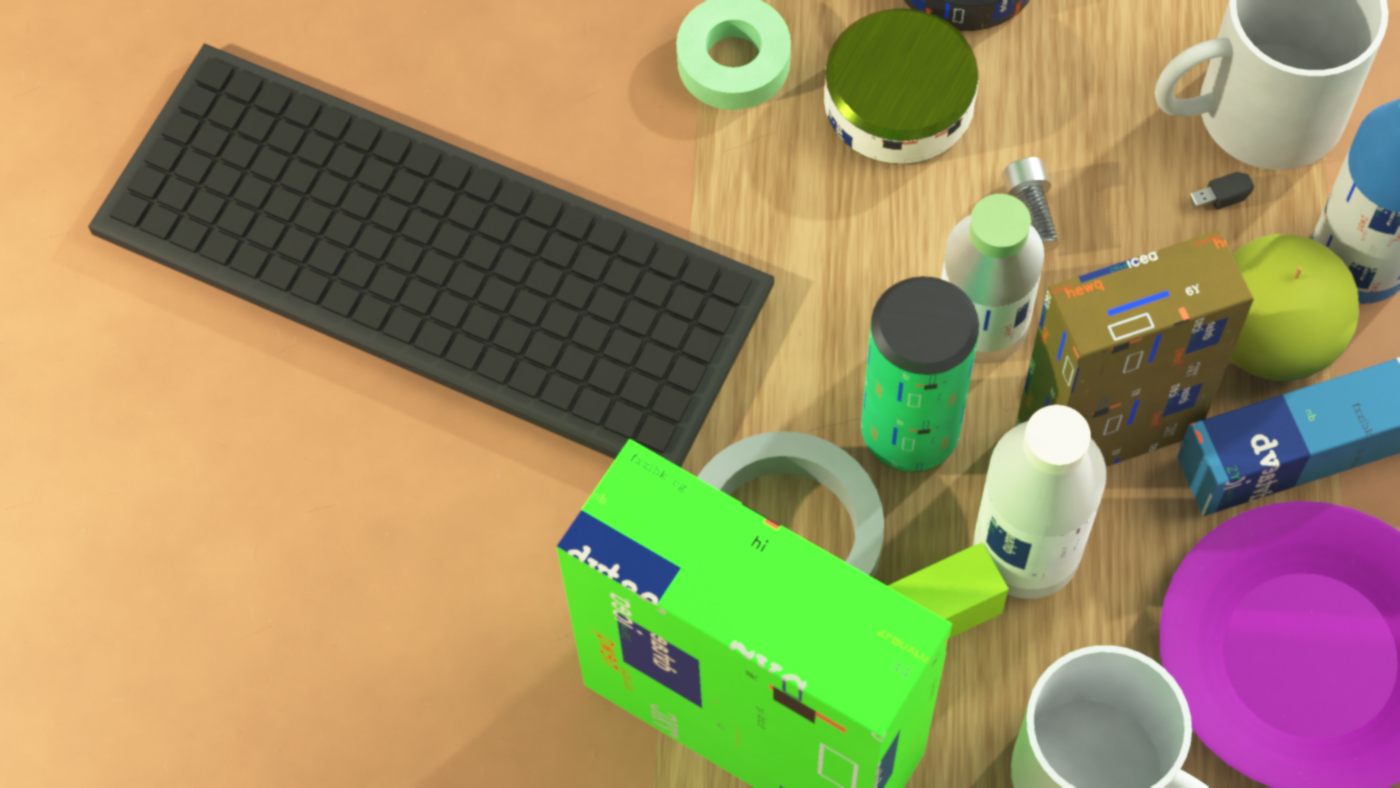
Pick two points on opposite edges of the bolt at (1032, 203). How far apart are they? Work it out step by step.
Actual size ≈ 5.4 cm
Endpoints: (1020, 159), (1046, 252)
Size in the image = sqrt((1046 - 1020)^2 + (252 - 159)^2) = 97 px
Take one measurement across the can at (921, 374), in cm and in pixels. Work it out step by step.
Actual size ≈ 5.2 cm
Endpoints: (866, 369), (970, 379)
Size in the image = sqrt((970 - 866)^2 + (379 - 369)^2) = 104 px
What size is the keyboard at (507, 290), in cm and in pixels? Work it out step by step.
Actual size ≈ 35.8 cm
Endpoints: (142, 140), (724, 380)
Size in the image = sqrt((724 - 142)^2 + (380 - 140)^2) = 630 px
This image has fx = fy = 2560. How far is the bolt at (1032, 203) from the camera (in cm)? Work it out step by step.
Depth = focal length * actual size / size in the image = 2560 * 5.4 / 97 = 142.5 cm
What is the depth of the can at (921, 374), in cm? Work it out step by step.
Depth = focal length * actual size / size in the image = 2560 * 5.2 / 104 = 128.0 cm
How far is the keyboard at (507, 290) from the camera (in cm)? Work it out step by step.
Depth = focal length * actual size / size in the image = 2560 * 35.8 / 630 = 145.5 cm
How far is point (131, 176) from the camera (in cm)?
142.7
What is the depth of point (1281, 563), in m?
1.33
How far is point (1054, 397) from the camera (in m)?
1.27
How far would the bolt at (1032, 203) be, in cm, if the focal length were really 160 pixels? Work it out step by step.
Depth = focal length * actual size / size in the image = 160 * 5.4 / 97 = 8.9 cm
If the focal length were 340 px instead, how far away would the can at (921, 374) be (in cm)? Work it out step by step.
Depth = focal length * actual size / size in the image = 340 * 5.2 / 104 = 17.0 cm
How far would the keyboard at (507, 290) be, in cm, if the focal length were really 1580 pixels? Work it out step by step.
Depth = focal length * actual size / size in the image = 1580 * 35.8 / 630 = 89.8 cm
